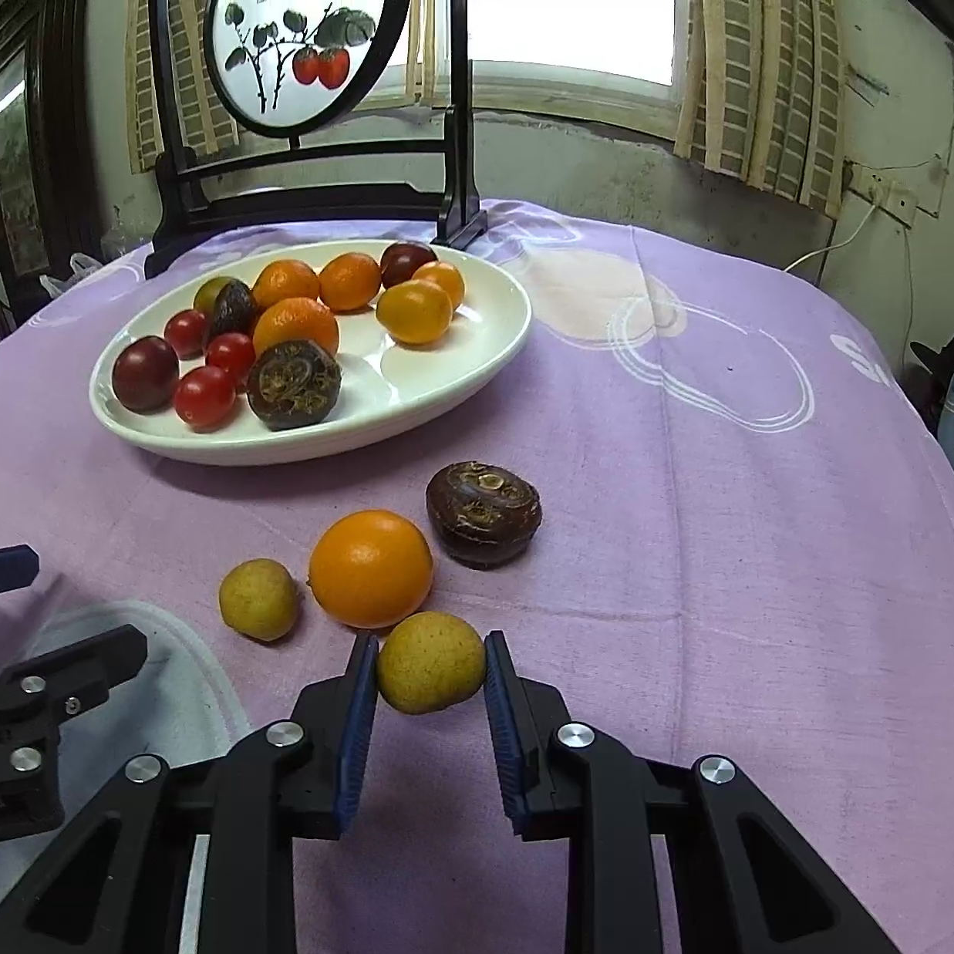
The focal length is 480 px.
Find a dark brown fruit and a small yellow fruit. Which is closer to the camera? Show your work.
Dark brown fruit: pixel (483, 514), depth ~ 16.1 cm
Small yellow fruit: pixel (257, 600), depth ~ 14.1 cm
Comparison: 14.1 < 16.1
Closer to the camera: small yellow fruit
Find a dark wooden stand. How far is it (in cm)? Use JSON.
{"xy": [313, 203], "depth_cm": 39.7}
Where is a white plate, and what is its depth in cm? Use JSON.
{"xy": [476, 348], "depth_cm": 24.8}
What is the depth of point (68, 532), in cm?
18.3
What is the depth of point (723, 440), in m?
0.205
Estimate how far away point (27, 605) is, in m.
0.156
